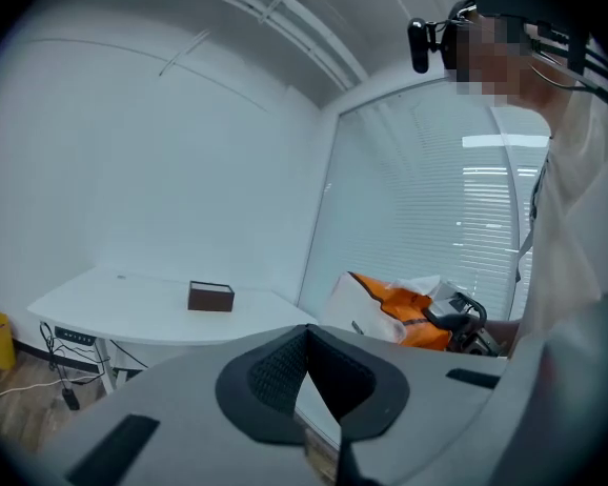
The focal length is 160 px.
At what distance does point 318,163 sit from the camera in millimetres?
1284

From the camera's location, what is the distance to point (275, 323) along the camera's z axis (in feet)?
2.43

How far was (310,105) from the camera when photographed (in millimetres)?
1377

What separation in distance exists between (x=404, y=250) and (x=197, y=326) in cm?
98.3

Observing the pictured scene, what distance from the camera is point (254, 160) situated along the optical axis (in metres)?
1.10

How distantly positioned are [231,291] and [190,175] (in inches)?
30.56

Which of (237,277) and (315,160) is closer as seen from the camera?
(237,277)

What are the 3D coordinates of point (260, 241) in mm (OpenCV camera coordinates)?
(-336, -13, 1196)

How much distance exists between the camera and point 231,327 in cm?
58.7

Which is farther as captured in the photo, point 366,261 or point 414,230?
point 366,261

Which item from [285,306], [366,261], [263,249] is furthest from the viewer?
[263,249]

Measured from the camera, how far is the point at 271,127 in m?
1.15

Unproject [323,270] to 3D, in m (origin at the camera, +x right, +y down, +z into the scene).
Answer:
(0.130, 0.186, 1.042)

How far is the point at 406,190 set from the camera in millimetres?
758

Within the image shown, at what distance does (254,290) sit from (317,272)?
0.51 meters

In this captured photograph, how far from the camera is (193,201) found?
0.87m

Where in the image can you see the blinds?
[491,188]

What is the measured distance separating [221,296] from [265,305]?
1.067ft
